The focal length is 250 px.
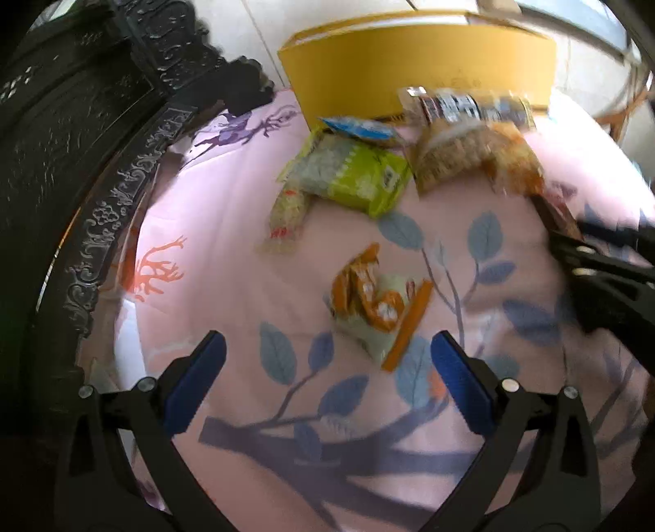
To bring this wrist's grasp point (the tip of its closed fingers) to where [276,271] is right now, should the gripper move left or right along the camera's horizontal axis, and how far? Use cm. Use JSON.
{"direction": "left", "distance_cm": 4.0}

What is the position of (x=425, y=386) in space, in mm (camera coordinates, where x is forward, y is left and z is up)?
(124, -56, -72)

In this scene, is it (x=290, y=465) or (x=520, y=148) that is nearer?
(x=290, y=465)

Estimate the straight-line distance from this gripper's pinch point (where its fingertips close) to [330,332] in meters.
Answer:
0.030

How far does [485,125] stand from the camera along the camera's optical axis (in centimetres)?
15.3

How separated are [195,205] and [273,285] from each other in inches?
7.35

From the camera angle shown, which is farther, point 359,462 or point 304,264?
point 304,264

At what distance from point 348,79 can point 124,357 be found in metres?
0.372

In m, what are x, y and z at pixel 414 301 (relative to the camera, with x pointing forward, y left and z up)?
(0.145, -0.053, -0.025)

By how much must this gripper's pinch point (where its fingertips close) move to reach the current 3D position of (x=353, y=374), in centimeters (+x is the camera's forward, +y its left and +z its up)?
(1.0, -1.6, -3.3)

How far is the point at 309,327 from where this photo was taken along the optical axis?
164 mm

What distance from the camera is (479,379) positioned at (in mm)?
68

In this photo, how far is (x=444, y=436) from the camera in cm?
10.4

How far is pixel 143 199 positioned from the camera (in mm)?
287

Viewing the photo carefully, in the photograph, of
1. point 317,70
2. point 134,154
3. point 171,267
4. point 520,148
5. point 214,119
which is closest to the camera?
point 520,148

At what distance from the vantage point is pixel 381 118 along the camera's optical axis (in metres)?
0.238

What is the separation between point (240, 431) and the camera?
5.35 inches

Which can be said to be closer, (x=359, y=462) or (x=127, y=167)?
(x=359, y=462)

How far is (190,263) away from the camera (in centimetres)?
23.6

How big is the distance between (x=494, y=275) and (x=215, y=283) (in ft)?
0.734

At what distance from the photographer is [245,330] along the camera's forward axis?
6.98 inches

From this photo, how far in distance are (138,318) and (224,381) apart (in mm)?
126

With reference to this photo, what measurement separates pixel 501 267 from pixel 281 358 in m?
0.163

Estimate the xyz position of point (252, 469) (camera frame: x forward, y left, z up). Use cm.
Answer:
(11.9, 4.9, -13.8)

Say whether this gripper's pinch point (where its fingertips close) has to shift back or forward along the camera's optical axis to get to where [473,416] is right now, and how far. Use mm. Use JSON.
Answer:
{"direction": "back", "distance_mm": 67}

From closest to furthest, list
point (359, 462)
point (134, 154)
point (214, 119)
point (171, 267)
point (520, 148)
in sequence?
point (359, 462)
point (520, 148)
point (171, 267)
point (134, 154)
point (214, 119)

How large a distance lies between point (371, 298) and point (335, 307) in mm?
20
